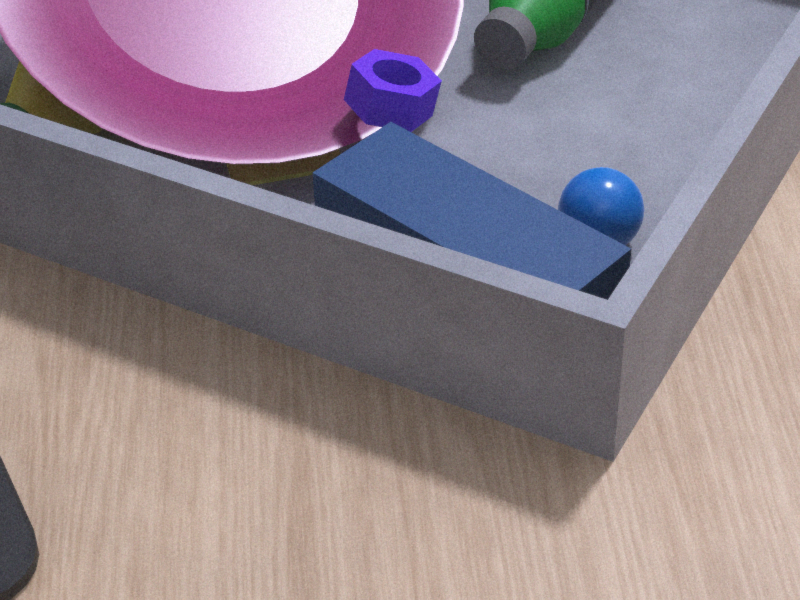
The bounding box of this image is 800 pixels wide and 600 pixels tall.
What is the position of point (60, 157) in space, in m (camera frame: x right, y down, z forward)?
(-0.151, -0.063, 0.786)

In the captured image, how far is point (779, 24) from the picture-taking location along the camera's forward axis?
97.1 cm

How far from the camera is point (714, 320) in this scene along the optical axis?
0.796m

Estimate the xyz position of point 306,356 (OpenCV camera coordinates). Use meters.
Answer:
(-0.041, 0.025, 0.784)

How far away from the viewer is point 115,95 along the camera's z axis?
85.0 centimetres

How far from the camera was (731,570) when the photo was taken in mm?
688

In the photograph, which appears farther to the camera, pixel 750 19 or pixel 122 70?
pixel 750 19

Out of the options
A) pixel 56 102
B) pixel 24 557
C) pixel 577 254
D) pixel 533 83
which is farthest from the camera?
pixel 533 83

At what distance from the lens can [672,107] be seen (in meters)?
0.914

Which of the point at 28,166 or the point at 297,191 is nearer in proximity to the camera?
the point at 28,166

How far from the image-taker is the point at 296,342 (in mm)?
785

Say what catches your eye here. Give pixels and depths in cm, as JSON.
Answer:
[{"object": "ball", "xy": [604, 203], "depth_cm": 80.1}]

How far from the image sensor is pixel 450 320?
28.66 inches

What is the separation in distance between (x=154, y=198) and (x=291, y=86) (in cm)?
13.9

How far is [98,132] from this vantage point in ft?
2.981

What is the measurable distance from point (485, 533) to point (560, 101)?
0.296m

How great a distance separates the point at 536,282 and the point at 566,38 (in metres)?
0.274

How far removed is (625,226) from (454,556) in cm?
19.1
